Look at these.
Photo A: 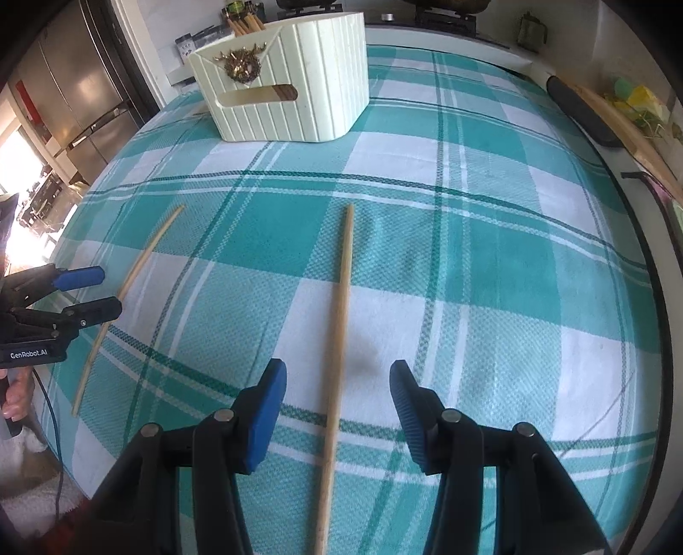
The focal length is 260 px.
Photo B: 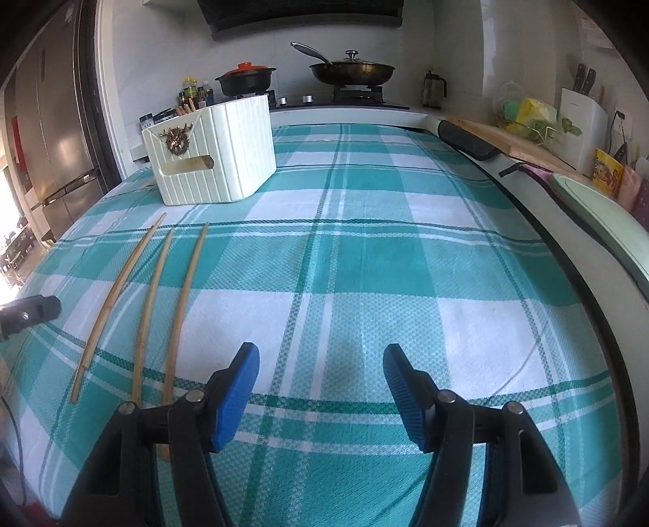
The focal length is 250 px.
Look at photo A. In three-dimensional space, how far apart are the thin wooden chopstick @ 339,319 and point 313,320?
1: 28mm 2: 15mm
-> 2: 15mm
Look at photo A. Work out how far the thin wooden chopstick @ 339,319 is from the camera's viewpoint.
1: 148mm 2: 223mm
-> 1: 148mm
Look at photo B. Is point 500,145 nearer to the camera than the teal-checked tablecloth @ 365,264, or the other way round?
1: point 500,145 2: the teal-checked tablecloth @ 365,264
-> 2: the teal-checked tablecloth @ 365,264
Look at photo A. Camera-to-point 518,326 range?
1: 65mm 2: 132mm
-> 2: 132mm
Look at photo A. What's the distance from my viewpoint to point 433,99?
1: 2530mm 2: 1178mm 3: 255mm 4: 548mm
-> 3: 255mm
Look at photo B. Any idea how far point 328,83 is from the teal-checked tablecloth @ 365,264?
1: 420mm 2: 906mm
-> 2: 906mm
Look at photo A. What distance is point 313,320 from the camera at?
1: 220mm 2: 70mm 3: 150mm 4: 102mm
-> 3: 150mm
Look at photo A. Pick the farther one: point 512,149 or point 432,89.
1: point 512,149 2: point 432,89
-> 2: point 432,89
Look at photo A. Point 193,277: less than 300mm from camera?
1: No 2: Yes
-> 2: Yes
